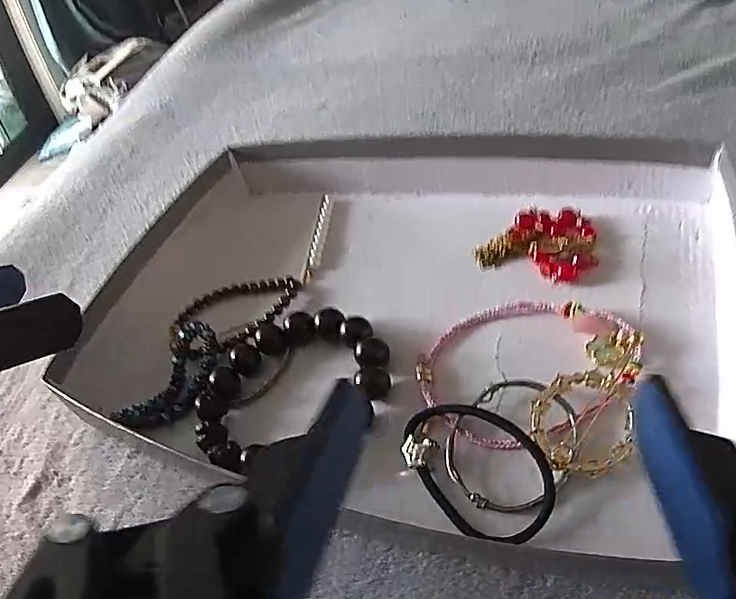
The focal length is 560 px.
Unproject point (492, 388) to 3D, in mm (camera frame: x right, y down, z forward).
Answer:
(45, 33, 198)

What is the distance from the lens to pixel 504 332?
22.1cm

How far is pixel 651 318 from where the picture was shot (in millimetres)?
200

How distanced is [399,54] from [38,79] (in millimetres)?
1901

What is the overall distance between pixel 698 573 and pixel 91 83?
1803mm

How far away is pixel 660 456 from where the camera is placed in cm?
8.7

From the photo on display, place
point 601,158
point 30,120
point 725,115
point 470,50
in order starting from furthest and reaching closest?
point 30,120, point 470,50, point 725,115, point 601,158

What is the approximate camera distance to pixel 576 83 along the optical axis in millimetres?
352

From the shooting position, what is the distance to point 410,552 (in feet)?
0.567

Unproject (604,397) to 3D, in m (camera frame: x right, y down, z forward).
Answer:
(0.083, 0.036, 0.184)

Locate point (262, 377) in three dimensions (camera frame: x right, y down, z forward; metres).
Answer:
(-0.048, 0.035, 0.245)

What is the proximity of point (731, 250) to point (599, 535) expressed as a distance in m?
0.119

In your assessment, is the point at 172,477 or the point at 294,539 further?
the point at 172,477

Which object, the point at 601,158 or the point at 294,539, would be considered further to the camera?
the point at 601,158

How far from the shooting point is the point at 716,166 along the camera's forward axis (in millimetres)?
208

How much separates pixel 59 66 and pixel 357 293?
196.1cm

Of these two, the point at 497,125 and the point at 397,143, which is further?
the point at 497,125

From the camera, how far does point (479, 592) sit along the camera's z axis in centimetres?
15.6

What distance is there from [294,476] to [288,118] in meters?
0.388

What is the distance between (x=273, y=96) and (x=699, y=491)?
47.2cm

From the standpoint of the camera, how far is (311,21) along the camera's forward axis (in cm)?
60.0

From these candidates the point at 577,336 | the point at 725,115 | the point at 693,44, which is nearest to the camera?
the point at 577,336

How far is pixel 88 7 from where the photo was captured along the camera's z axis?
5.152ft
